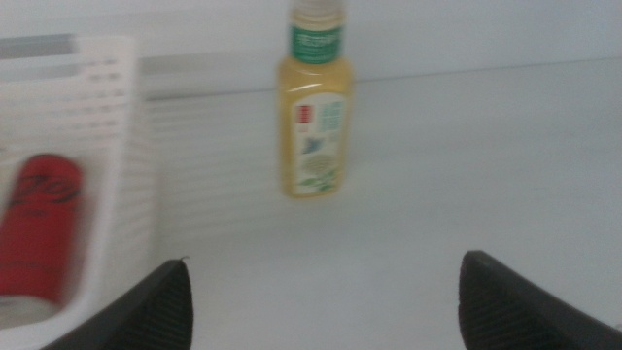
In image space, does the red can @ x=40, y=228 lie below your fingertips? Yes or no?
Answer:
No
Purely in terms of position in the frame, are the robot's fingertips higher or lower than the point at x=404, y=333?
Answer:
Higher
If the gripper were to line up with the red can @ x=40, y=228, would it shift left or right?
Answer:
Left
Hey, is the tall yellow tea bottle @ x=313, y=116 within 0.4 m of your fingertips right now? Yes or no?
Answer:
Yes
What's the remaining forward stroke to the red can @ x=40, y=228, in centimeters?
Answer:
18.3 cm
